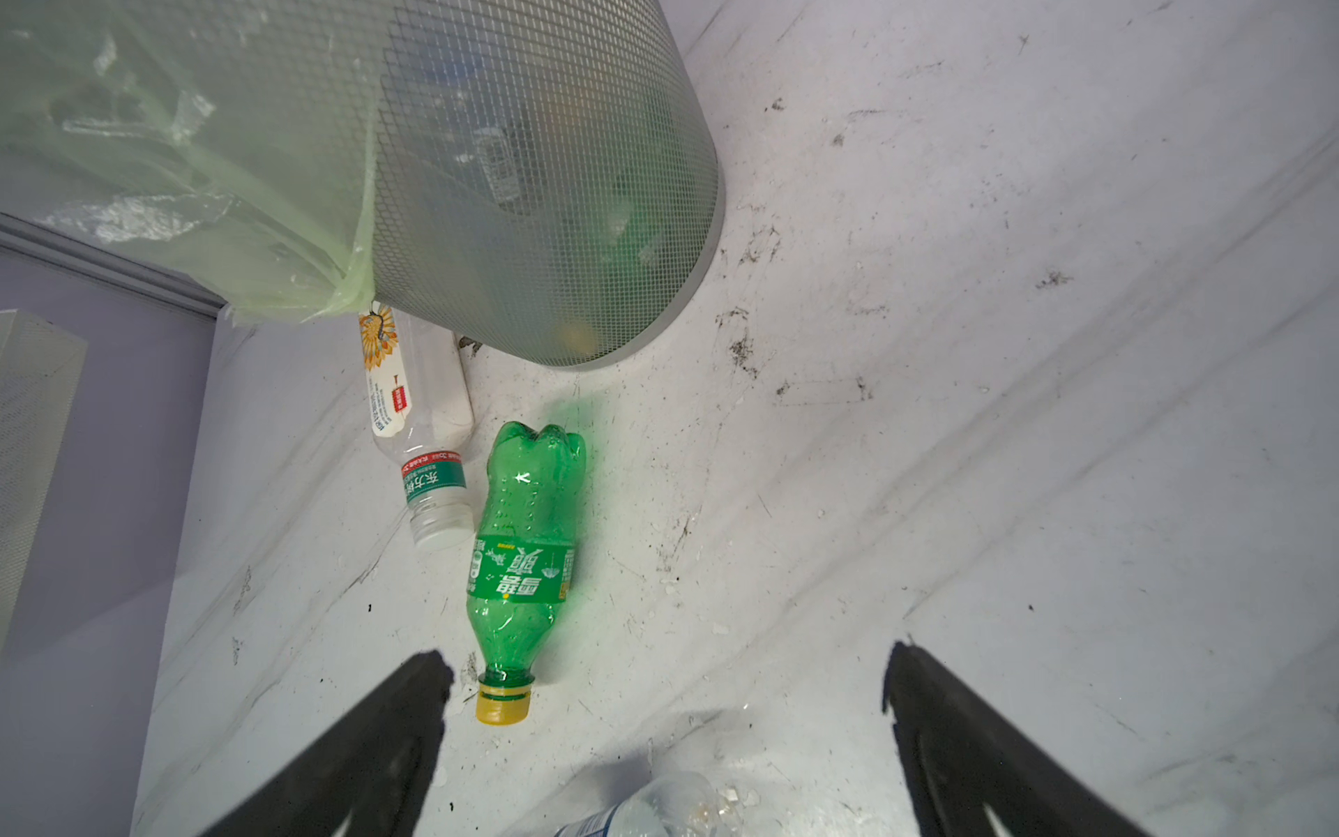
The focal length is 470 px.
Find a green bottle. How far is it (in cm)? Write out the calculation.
Pixel: (537, 463)
Edges: (470, 566), (569, 582)
Apparent span = sqrt((569 - 470)^2 + (582 - 566)^2) = 100 px
Real span ≈ 5.7 cm
Distance = focal length * real span / apparent span = 470 * 5.7 / 100 = 26.8 cm
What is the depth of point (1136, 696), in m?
0.184
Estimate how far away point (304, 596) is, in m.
0.447
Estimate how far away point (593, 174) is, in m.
0.222
